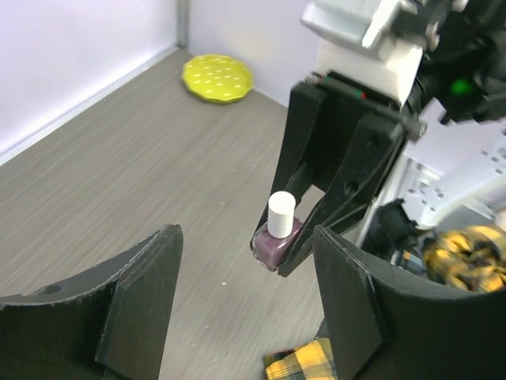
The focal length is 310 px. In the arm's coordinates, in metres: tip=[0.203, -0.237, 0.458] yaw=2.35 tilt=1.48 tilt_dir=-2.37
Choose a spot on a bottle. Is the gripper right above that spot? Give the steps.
Bottle: at (273, 237)
Spot straight below the gripper: (206, 353)
Error right in the image ~ 0.025 m
Error up in the image ~ 0.022 m
Image right, in the arm's axes = (cos(yaw), sin(yaw)) = (cos(2.35), sin(2.35)) = (-0.703, 0.711)
Image up, in the arm's axes = (-sin(yaw), cos(yaw)) = (-0.711, -0.703)
Move = error right * image right + error up * image up = 0.025 * (-0.703, 0.711) + 0.022 * (-0.711, -0.703) = (-0.033, 0.002) m
New position = tip + move = (0.203, -0.237) + (-0.033, 0.002) = (0.170, -0.235) m
Distance to move = sqrt((-0.033)**2 + 0.002**2) = 0.033 m
Lined up (within 0.02 m)? 0.033 >= 0.02, so no
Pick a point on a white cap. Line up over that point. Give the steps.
White cap: at (281, 201)
Spot straight below the gripper: (206, 353)
Error right in the image ~ 0.023 m
Error up in the image ~ 0.029 m
Image right, in the arm's axes = (cos(yaw), sin(yaw)) = (cos(2.35), sin(2.35)) = (-0.703, 0.711)
Image up, in the arm's axes = (-sin(yaw), cos(yaw)) = (-0.711, -0.703)
Move = error right * image right + error up * image up = 0.023 * (-0.703, 0.711) + 0.029 * (-0.711, -0.703) = (-0.037, -0.004) m
New position = tip + move = (0.203, -0.237) + (-0.037, -0.004) = (0.166, -0.241) m
Distance to move = sqrt((-0.037)**2 + (-0.004)**2) = 0.037 m
Lined up already (within 0.02 m)? 0.037 >= 0.02, so no
